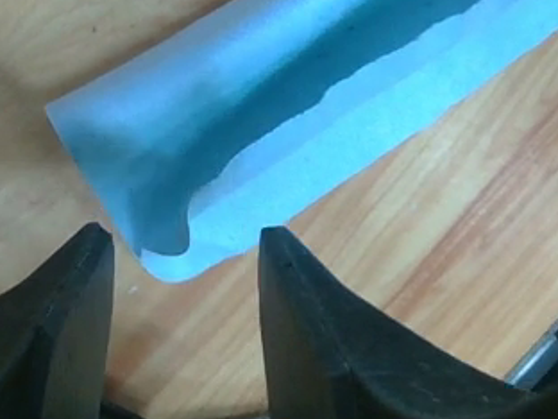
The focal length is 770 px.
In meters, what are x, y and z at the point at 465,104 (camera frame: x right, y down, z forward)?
(0.048, -0.028, 0.207)

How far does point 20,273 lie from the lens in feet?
0.558

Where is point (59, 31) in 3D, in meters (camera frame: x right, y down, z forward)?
(-0.044, -0.035, 0.148)

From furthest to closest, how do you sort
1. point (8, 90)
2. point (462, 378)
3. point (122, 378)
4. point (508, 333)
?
point (508, 333)
point (122, 378)
point (8, 90)
point (462, 378)

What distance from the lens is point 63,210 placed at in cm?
16.8

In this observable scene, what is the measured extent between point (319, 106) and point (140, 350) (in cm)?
7.7

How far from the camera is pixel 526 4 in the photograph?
0.188 m

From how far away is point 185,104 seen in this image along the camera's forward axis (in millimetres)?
160

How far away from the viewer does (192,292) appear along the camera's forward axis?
195mm

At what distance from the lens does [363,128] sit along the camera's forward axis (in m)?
0.186

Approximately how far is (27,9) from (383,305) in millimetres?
132

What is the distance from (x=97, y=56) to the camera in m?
0.154

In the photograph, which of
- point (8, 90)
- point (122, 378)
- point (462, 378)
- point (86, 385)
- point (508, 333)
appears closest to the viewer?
point (462, 378)

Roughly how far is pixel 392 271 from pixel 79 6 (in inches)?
4.67

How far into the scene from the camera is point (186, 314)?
0.647ft

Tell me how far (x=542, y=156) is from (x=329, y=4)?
0.315 feet

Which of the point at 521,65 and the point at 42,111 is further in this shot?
the point at 521,65

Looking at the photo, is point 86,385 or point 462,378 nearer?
point 462,378

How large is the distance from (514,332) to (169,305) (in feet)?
0.407

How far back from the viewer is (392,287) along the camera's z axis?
0.227m

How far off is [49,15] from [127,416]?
104mm

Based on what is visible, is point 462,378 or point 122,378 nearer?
point 462,378

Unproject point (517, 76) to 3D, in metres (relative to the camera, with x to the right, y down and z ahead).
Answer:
(0.062, -0.036, 0.210)
